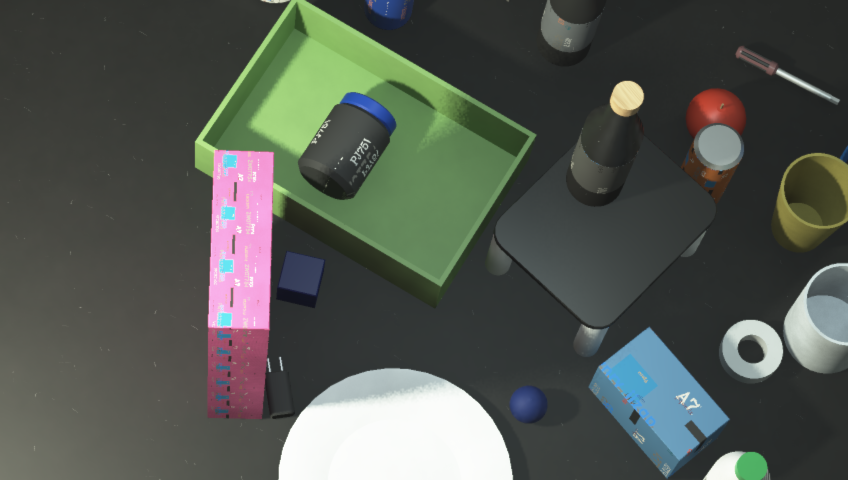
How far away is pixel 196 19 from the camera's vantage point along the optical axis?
114.98 inches

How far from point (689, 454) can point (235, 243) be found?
21.73 inches

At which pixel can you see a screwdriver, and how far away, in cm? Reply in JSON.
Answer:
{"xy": [774, 69], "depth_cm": 293.9}

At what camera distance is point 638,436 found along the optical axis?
2.78 meters

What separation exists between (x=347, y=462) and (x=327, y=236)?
242 mm

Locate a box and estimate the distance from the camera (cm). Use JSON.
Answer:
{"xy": [239, 283], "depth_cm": 249.3}

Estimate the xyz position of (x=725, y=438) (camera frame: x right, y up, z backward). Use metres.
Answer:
(0.317, -0.209, -2.811)

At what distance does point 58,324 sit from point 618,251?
0.59m

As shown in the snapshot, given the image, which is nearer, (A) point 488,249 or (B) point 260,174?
(B) point 260,174

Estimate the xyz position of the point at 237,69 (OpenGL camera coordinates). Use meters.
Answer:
(-0.203, 0.186, -2.905)

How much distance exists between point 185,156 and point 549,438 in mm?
494

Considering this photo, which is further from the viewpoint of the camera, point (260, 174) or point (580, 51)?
point (580, 51)

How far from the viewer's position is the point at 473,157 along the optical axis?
2.89 m

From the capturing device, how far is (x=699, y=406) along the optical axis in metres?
2.74

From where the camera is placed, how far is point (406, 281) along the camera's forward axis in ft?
9.21

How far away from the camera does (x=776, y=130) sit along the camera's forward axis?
293.2 cm

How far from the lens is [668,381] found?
274.6 cm

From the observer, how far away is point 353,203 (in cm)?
286.1
